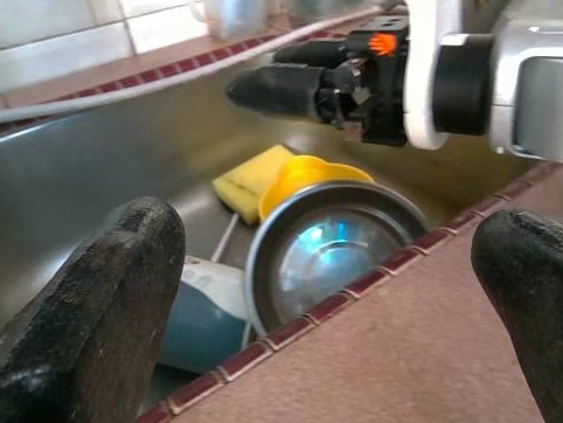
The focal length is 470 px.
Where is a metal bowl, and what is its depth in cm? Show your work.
Position in the image: (331, 233)
Edge pixels: (244, 288), (395, 193)
Apparent span = √((395 - 244)² + (288 - 193)²) = 178 px
Physical span ≈ 13.0 cm
Distance = focal length × physical span / apparent span = 470 × 13.0 / 178 = 34.3 cm
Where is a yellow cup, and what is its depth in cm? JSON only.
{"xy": [305, 171], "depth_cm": 45.5}
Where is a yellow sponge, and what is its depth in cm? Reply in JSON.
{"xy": [244, 182], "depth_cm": 49.6}
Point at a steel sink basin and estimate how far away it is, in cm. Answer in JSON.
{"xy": [6, 208], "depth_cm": 38.5}
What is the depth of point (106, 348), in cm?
6.6
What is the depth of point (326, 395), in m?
0.152
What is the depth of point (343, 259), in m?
0.365
